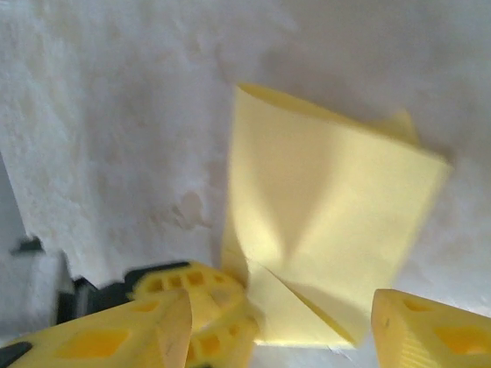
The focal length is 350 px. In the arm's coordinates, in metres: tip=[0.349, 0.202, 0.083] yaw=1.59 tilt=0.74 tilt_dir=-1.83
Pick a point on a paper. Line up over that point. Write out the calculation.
Paper: pixel (333, 192)
Spot straight below the gripper: (391, 226)
Gap right in the image ≈ -0.028 m
Gap up in the image ≈ 0.010 m
Image right, in the arm's axes = (cos(yaw), sin(yaw)) = (cos(1.59), sin(1.59)) = (-0.019, 1.000)
Image up, in the arm's axes = (-sin(yaw), cos(yaw)) = (-1.000, -0.019)
Move = gap right × image right + gap up × image up = -0.028 × (-0.019, 1.000) + 0.010 × (-1.000, -0.019) = (-0.009, -0.028) m
Goal = tip + move = (0.349, 0.202) + (-0.009, -0.028) = (0.340, 0.174) m
Length of the move = √((-0.009)² + (-0.028)²) = 0.029 m
Lined up before the move (within 0.02 m)? 0.029 ≥ 0.02, so no
